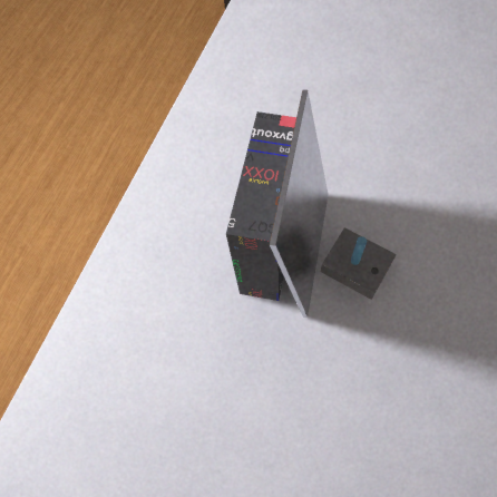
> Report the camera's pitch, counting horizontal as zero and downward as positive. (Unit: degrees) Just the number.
65
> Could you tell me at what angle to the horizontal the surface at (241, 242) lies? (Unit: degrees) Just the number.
89
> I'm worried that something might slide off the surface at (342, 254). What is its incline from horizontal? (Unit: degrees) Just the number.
0
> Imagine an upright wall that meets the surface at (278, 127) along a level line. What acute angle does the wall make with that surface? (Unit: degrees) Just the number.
90
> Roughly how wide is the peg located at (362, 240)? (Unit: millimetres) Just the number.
10
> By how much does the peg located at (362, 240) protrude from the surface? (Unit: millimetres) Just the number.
52
